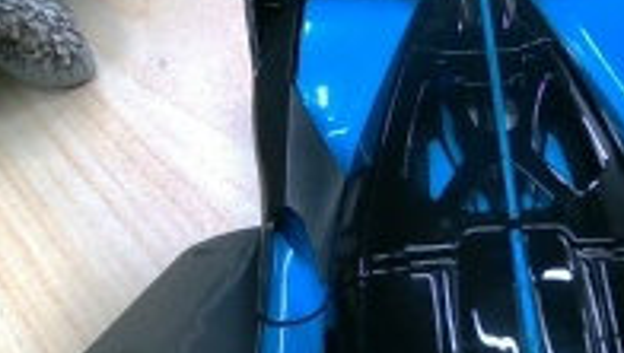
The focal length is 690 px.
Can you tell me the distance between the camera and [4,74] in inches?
5.91

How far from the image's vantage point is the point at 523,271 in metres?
0.061

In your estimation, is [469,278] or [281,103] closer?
[469,278]

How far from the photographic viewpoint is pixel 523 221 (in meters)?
0.065

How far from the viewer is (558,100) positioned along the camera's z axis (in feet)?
0.245

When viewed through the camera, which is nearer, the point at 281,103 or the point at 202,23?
the point at 281,103

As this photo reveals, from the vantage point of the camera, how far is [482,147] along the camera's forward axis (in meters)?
0.072

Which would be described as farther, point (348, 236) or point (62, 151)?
point (62, 151)

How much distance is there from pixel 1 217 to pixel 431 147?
8.7cm

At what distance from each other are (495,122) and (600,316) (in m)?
0.025

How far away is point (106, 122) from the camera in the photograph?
0.139 meters

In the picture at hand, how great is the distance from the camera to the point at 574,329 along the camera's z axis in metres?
0.058

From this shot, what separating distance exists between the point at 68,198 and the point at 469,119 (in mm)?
82

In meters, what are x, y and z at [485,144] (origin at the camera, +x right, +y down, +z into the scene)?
(0.018, -0.003, 0.072)

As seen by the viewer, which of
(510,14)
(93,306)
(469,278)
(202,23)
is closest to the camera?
(469,278)

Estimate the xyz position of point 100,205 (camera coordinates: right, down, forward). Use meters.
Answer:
(-0.036, 0.005, 0.129)

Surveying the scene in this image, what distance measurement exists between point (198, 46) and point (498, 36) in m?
0.079

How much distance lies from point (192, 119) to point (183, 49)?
0.018 meters

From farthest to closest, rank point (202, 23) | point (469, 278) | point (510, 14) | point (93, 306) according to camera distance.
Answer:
1. point (202, 23)
2. point (93, 306)
3. point (510, 14)
4. point (469, 278)

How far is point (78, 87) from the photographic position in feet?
0.477

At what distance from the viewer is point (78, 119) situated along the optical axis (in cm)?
14.1

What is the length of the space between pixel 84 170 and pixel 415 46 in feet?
0.243

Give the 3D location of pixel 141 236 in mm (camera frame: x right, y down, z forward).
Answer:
(-28, 11, 124)
